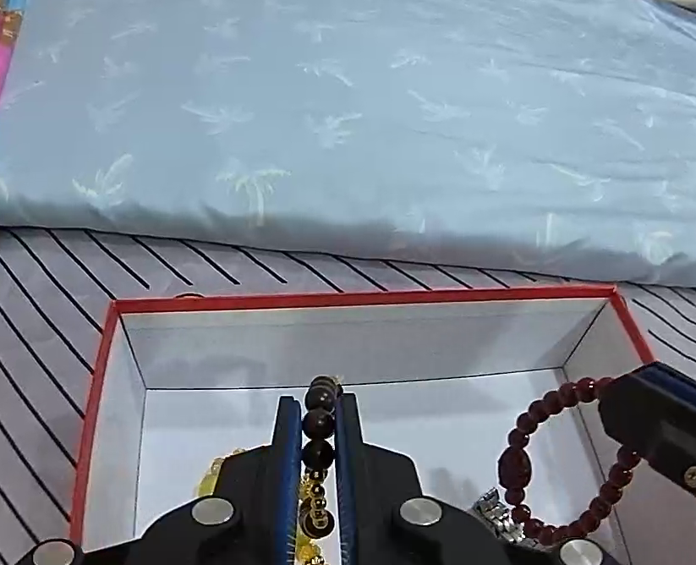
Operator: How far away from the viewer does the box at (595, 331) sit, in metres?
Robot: 0.242 m
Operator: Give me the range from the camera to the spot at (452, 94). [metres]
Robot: 0.403 m
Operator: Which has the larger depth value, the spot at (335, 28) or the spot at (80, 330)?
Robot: The spot at (335, 28)
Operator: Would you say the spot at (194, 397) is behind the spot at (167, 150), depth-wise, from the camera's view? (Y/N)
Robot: N
